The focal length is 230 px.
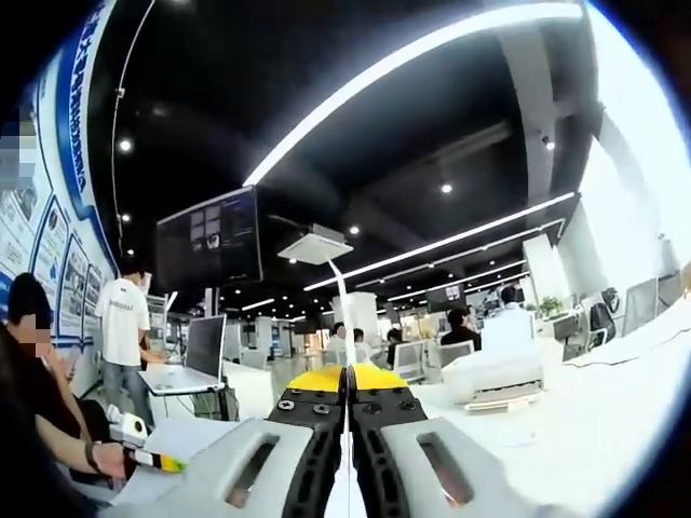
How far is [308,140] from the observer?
220.3cm

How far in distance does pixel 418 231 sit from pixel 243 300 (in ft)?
14.359

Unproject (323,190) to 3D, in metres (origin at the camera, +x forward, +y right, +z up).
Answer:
(2.972, -0.307, 0.976)

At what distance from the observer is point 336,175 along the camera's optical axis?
8.993 ft

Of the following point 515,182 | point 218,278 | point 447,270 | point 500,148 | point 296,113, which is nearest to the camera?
point 218,278

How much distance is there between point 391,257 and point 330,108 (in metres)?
3.773

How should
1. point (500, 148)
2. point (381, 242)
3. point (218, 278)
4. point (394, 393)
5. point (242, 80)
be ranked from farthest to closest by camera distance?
point (381, 242), point (500, 148), point (242, 80), point (218, 278), point (394, 393)

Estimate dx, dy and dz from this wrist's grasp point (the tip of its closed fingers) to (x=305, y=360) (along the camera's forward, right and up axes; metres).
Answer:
(4.581, -0.929, -2.156)

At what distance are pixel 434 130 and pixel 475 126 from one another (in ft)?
1.684

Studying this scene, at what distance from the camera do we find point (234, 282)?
0.741 metres

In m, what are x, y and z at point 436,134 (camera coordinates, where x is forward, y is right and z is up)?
(2.123, 1.021, 1.443)

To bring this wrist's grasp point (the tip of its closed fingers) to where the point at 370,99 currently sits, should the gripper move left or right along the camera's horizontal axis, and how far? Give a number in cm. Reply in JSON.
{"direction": "right", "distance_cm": 22.7}

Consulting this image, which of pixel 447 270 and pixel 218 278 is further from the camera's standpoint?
pixel 447 270

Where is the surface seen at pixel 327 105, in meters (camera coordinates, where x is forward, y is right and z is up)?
(1.356, -0.132, 1.136)

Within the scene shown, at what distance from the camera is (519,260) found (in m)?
4.810

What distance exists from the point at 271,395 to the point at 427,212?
338.7cm

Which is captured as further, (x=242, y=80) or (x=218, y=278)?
(x=242, y=80)

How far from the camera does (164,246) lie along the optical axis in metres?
0.796

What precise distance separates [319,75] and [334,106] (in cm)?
55.4

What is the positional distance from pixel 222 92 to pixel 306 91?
0.810 meters

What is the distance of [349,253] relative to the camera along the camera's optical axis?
15.481ft

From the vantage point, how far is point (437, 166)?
2.593 m

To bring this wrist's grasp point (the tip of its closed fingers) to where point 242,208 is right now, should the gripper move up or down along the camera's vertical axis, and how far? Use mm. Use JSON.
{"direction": "up", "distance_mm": 250}

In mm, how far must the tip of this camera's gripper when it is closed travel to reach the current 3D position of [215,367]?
729

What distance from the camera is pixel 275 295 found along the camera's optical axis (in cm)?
527.8

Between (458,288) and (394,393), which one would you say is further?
(458,288)

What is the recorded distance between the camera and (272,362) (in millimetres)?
4840
